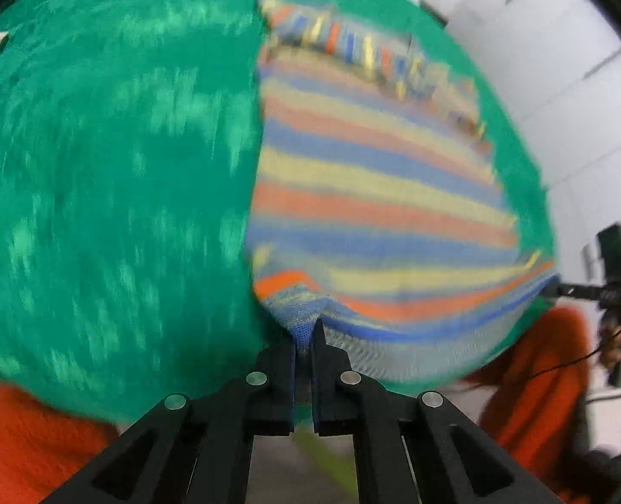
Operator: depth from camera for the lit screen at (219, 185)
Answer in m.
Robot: Not found.
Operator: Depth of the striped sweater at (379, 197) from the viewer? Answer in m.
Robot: Approximately 0.194 metres.
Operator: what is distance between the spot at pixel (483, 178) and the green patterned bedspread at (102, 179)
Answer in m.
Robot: Approximately 0.400 metres.
